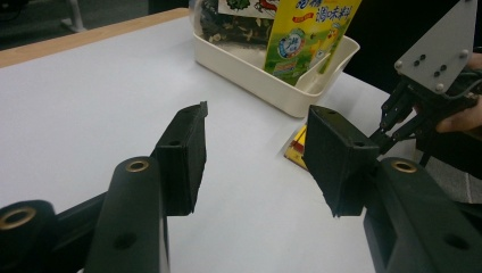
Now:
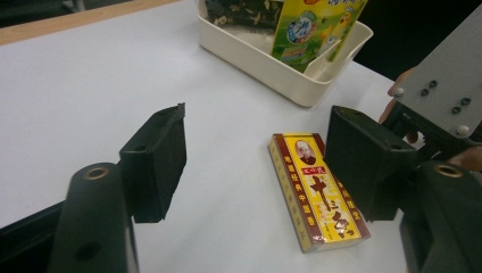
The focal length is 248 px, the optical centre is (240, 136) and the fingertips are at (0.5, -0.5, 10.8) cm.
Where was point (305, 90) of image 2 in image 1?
[297, 102]
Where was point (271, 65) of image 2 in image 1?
[263, 79]
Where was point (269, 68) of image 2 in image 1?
[262, 82]
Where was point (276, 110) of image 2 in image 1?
[271, 122]
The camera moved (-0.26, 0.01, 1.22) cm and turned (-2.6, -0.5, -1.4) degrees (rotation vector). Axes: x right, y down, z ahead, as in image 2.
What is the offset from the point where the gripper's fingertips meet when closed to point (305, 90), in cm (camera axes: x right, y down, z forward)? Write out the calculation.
In image 1: (297, 102)
Lens distortion: small
With the camera's turn undone = (297, 102) rotated by (2.6, 0.5, 1.4) degrees = (301, 92)
Shift in x = 301 - 305 = -4 px, too small to triangulate
Depth by eye: about 32.4 cm
Right of the camera = (x - centre x) * depth / focal length = (305 - 240) * 32.4 / 248 = 8.5 cm
Down from the camera = (y - centre y) * depth / focal length = (90 - 136) * 32.4 / 248 = -6.0 cm
Offset = (right, down, depth) - fingertips = (8.5, -6.0, 32.4) - (0.5, -0.5, 10.8) = (8.0, -5.5, 21.6) cm
If I closed now, would that point be between the fingertips? no
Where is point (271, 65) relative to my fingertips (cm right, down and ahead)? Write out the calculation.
In image 1: (263, 79)
Lens distortion: small
With the camera's turn undone = (263, 79) rotated by (2.6, 0.5, 1.4) degrees = (267, 68)
Shift in x = 267 - 271 = -4 px, too small to triangulate
Depth by eye: about 33.1 cm
Right of the camera: about 4.0 cm
Down from the camera: about -9.6 cm
Offset = (right, down, depth) - fingertips = (4.0, -9.6, 33.1) - (0.5, -0.5, 10.8) = (3.5, -9.1, 22.3) cm
If I closed now, would that point be between the fingertips? no
